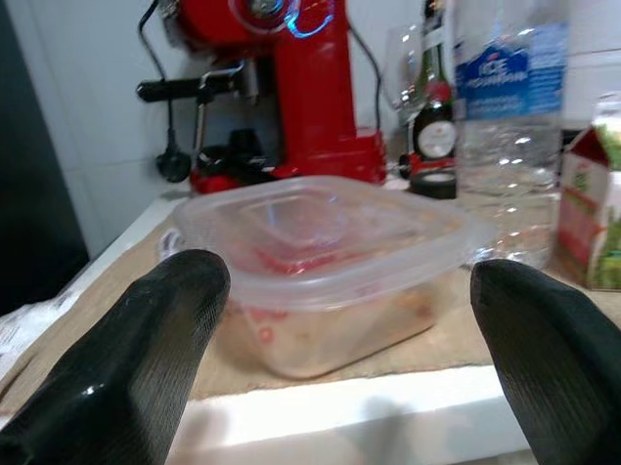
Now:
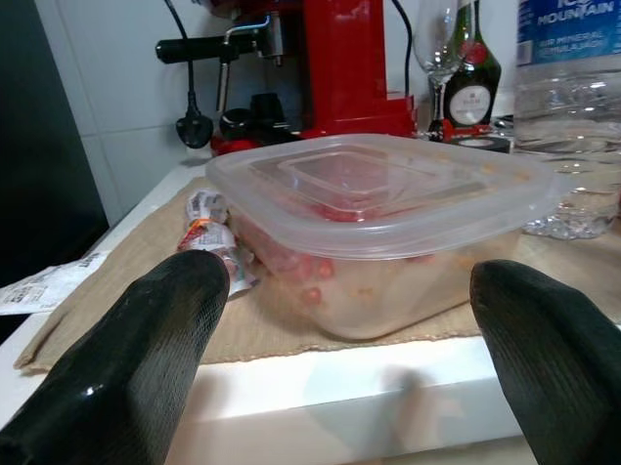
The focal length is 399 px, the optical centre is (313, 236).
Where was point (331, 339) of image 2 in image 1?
[276, 378]
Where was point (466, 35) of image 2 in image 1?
[432, 75]
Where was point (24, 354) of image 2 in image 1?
out of view
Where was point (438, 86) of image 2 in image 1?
[406, 122]
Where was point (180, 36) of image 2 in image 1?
[160, 78]
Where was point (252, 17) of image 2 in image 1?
[228, 61]
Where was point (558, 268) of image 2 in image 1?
hidden
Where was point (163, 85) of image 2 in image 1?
[145, 121]
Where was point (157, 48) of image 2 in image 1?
[139, 88]
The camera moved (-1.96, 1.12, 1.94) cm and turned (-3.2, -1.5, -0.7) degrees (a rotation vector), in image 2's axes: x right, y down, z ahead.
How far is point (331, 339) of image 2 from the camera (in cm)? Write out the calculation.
Same point in image 1: (276, 378)
Lens distortion: small
Without the rotation = (276, 378) rotated by (3.2, 1.5, 0.7) degrees = (286, 353)
Shift in x = 286 − 331 = -45 px
Pixels from centre = 286 − 313 = -27 px
Depth = (focal length × move right − pixels from centre × move ahead) ÷ shift = (399 × (-1.96) − (-27) × 1.94) ÷ (-45) = (-782.04 − (-52.38)) ÷ (-45) = -729.66 ÷ (-45) = 16.2 cm
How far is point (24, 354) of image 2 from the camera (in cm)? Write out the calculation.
Same point in image 1: out of view, so can't triangulate
Depth by eye ≈ 17.1 cm
